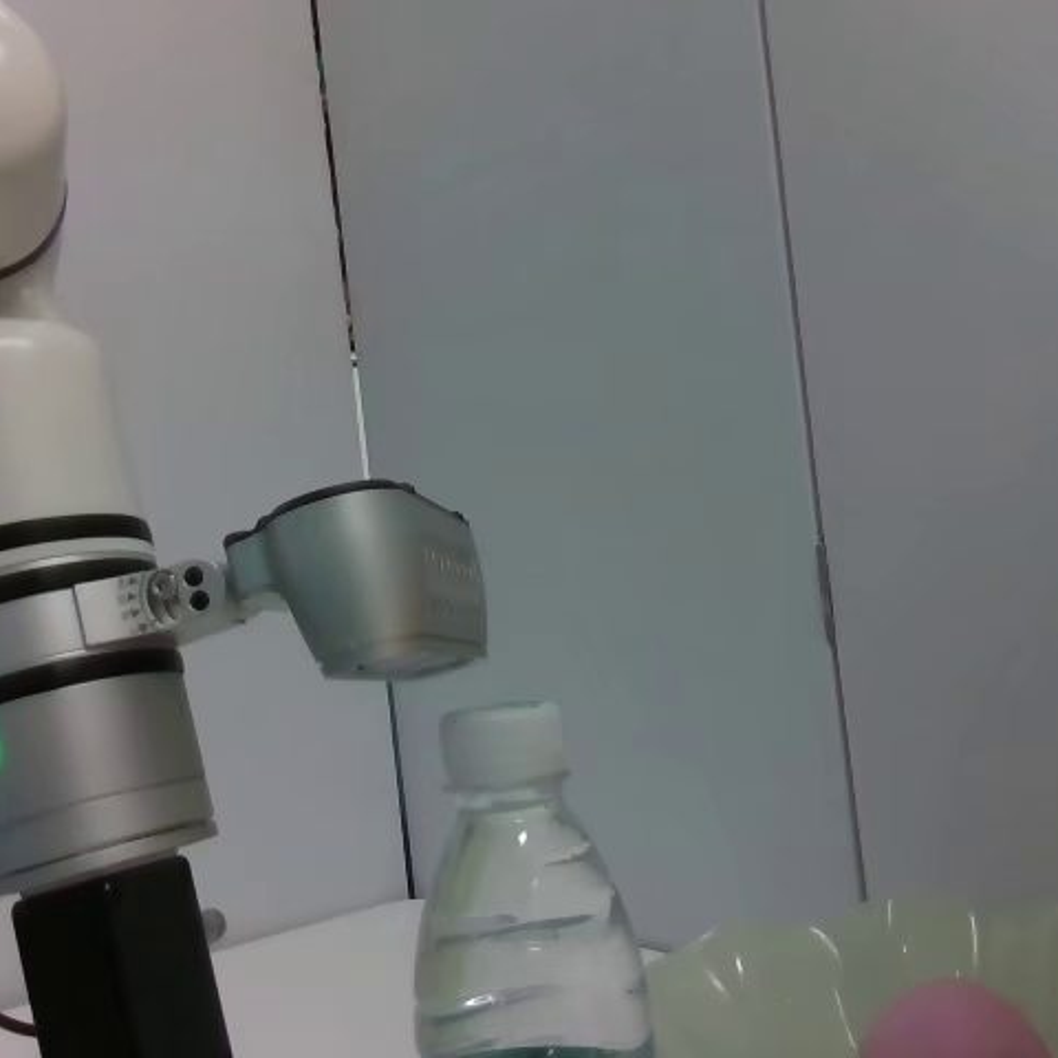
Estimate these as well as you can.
Suppose the wrist-camera picture is spun 180 degrees. Of the bottle at pixel [530, 970] or the white cap at pixel [501, 748], which ends up closer to the image's top?

the bottle

If the image is covered over from the bottom upward, is the bottle at pixel [530, 970] hidden before the white cap at pixel [501, 748]?

yes

